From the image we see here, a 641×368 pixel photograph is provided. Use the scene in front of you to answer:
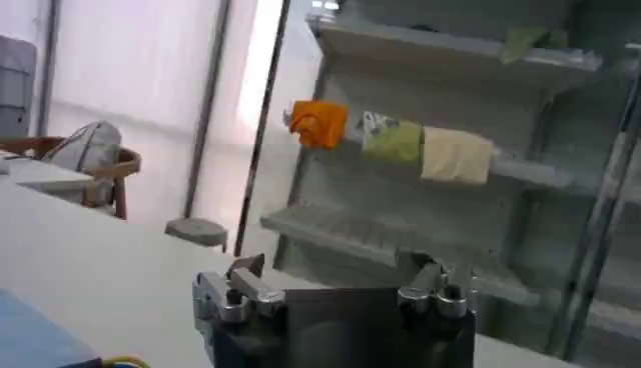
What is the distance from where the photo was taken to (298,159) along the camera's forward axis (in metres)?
1.521

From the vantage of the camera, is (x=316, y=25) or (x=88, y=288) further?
(x=316, y=25)

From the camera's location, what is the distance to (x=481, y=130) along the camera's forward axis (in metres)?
1.348

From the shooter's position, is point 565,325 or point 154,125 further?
point 154,125

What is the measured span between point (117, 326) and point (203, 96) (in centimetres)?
173.6

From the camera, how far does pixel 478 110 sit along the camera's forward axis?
1343 millimetres

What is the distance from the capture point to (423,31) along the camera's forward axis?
103.7 centimetres

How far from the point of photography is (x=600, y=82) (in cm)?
95.0

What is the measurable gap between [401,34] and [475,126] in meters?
0.532

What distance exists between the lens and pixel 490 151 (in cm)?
98.5

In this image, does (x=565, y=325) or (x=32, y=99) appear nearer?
(x=565, y=325)

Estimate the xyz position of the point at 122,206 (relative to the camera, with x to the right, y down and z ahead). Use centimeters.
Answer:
(-96.6, 7.8, 157.6)

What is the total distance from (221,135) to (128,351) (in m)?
1.672

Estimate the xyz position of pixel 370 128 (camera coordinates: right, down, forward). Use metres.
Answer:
(0.145, -0.196, 1.056)

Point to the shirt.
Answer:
[30, 345]

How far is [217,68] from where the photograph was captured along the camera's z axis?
1.849 m

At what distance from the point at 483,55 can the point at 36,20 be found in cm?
266.3

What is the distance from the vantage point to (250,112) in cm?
181.3
